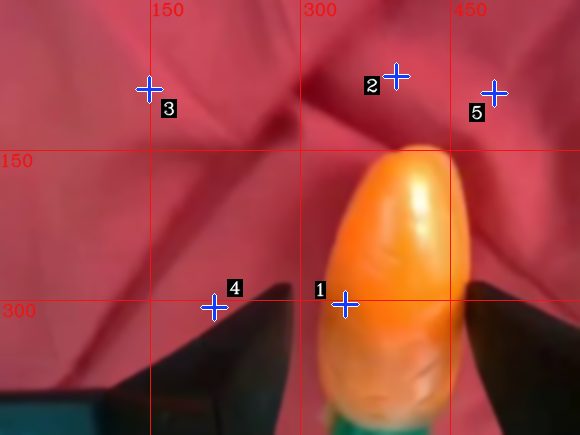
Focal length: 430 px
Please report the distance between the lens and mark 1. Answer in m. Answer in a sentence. The picture puts mark 1 at a depth of 0.101 m.
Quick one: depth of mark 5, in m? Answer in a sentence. The camera sees mark 5 at a depth of 0.098 m.
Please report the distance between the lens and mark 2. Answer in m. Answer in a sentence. The z-distance from the camera to mark 2 is 0.102 m.
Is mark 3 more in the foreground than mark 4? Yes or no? yes
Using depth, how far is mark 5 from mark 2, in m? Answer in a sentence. The Euclidean distance from mark 5 to mark 2 measures 0.024 m.
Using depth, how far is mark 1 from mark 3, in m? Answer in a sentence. Between mark 1 and mark 3, the distance is 0.070 m.
